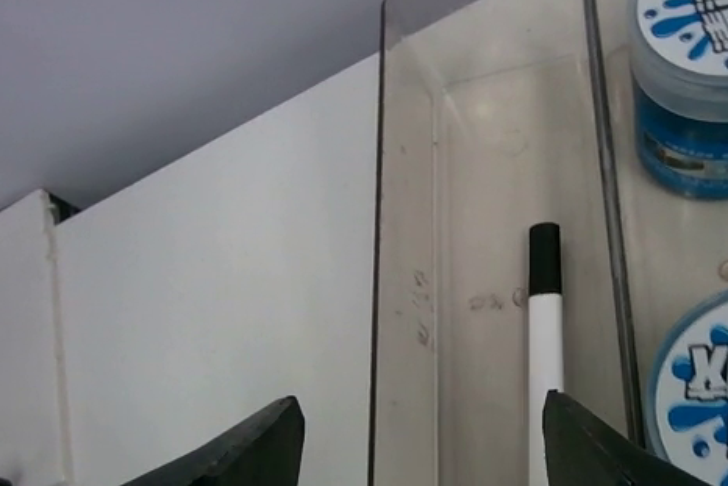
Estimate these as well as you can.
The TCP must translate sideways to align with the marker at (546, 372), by 1.7 in right.
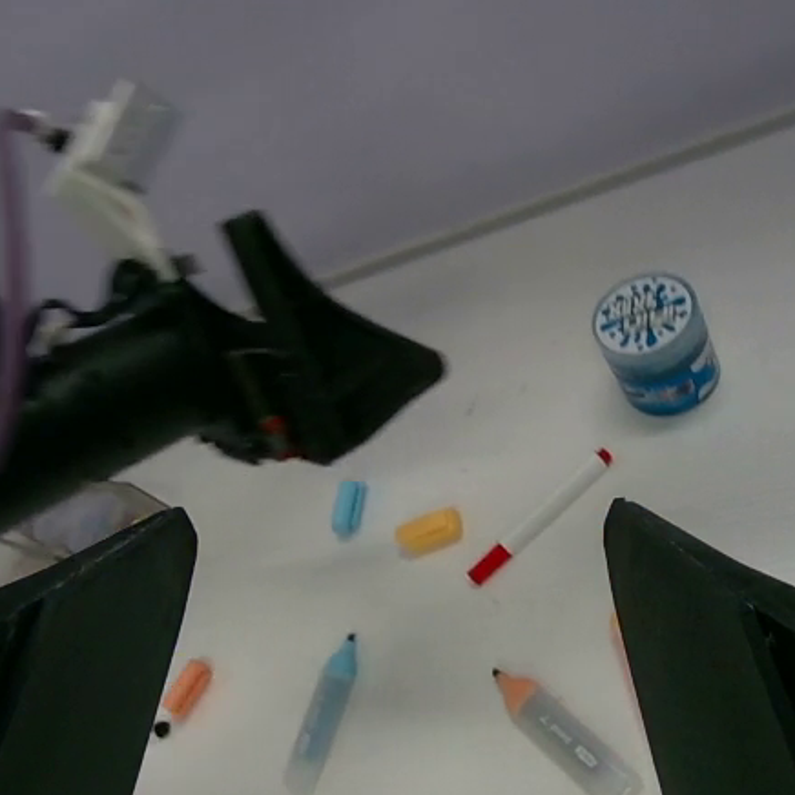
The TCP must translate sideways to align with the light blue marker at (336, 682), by 2.0 in left.
